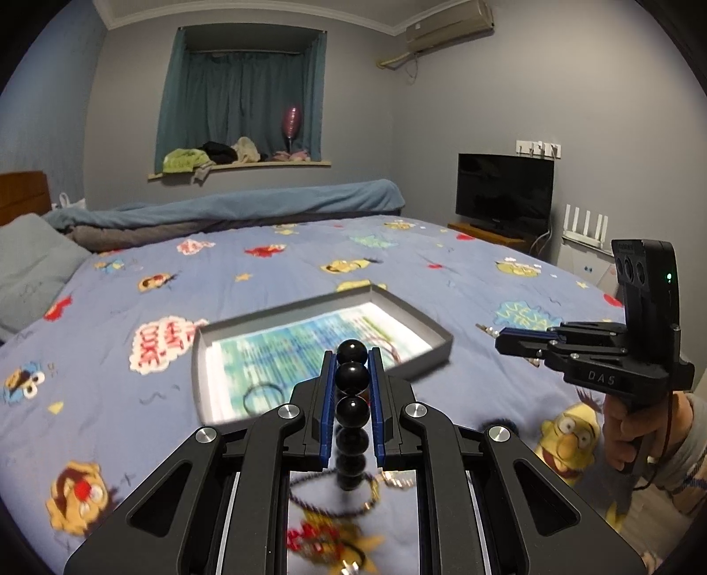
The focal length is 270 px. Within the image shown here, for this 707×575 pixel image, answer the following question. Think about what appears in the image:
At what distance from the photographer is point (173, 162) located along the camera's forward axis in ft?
5.29

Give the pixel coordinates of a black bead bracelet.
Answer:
(352, 378)

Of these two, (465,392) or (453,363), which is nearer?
(465,392)

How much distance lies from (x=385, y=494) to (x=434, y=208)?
89.52 inches

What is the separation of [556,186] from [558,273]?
102.3cm

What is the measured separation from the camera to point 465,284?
1.803ft

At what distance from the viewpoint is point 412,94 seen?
203.3 centimetres

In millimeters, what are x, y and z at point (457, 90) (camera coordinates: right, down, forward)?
(824, -1621, 1618)

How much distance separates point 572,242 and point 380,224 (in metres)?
1.02

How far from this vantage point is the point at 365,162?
7.991 ft

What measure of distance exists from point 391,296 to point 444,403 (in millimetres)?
202

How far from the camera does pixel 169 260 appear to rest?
2.244 ft

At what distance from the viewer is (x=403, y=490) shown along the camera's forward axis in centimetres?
17.3

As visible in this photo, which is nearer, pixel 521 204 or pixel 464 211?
pixel 521 204

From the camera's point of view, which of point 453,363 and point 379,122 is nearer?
point 453,363

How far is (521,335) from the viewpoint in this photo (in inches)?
7.21

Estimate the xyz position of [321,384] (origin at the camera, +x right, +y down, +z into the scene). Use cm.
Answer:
(-1.2, 3.3, 9.3)

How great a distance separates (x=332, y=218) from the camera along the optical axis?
1.25 m
